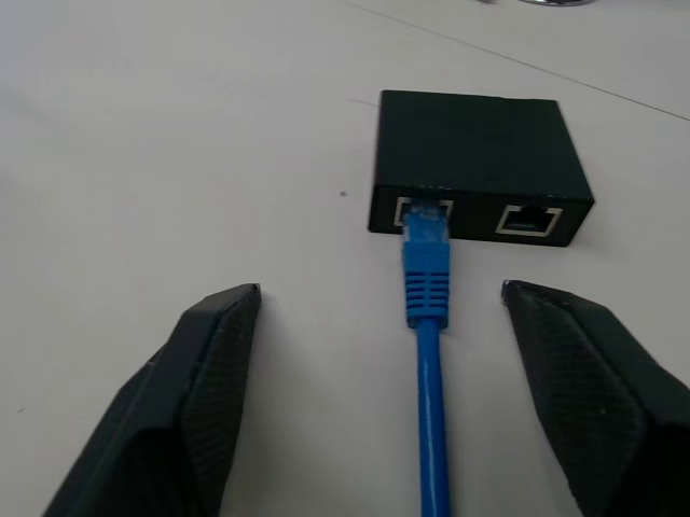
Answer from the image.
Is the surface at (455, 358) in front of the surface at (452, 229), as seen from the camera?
Yes
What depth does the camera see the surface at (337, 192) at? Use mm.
Roughly 142 millimetres
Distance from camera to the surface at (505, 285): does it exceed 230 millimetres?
No
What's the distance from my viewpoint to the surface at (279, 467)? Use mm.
Roughly 89 millimetres
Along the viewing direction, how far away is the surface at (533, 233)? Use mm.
Roughly 122 millimetres
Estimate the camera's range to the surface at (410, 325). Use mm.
Roughly 107 millimetres
